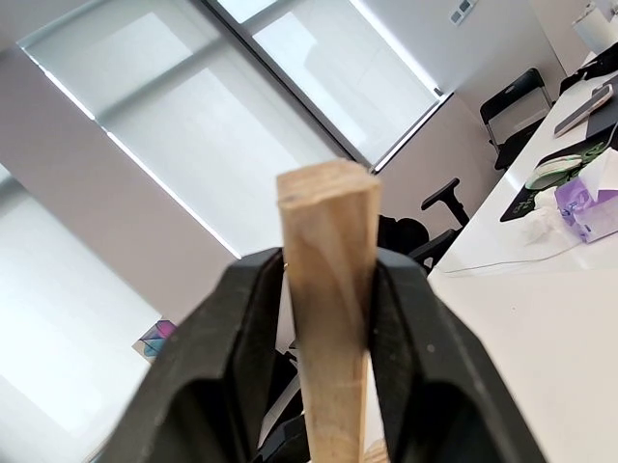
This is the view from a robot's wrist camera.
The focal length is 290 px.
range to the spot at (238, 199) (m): 1.9
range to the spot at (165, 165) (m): 1.8
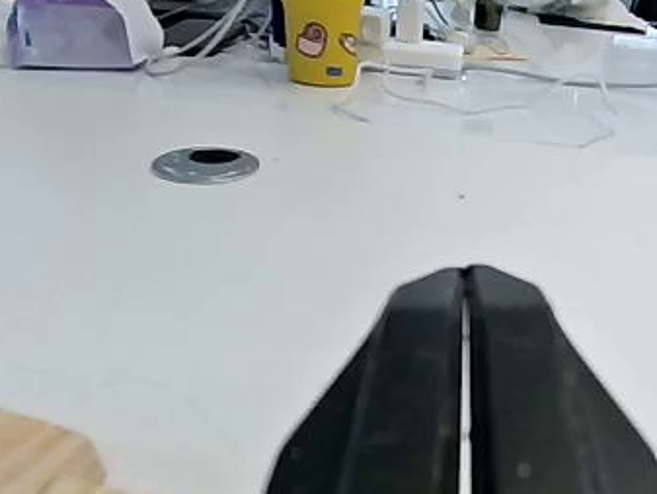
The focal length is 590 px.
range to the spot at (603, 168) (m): 0.4
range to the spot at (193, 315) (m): 0.2
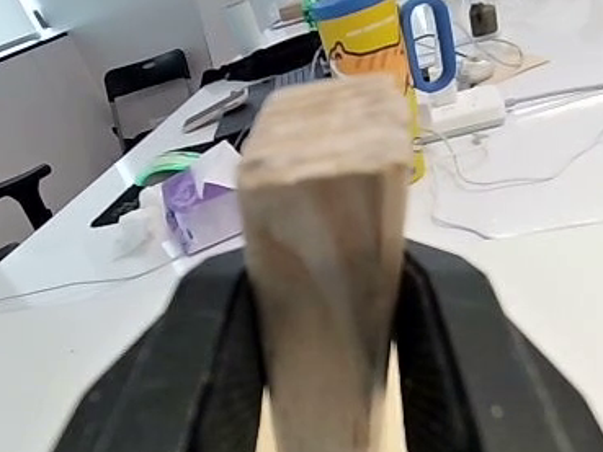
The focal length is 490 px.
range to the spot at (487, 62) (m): 0.7
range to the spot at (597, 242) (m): 0.4
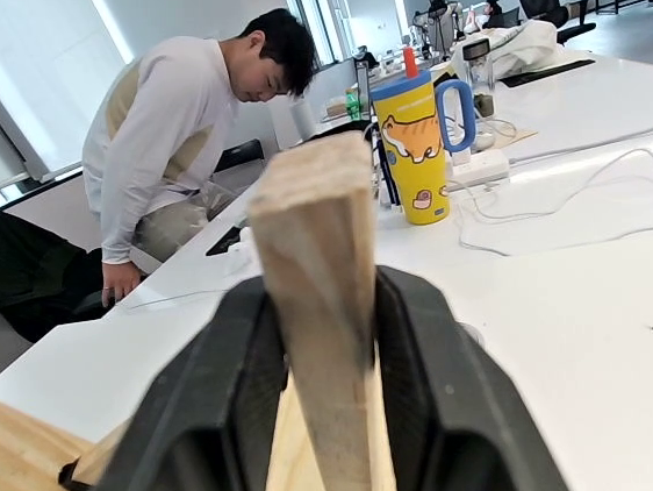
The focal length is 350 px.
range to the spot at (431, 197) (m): 0.5
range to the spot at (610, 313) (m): 0.3
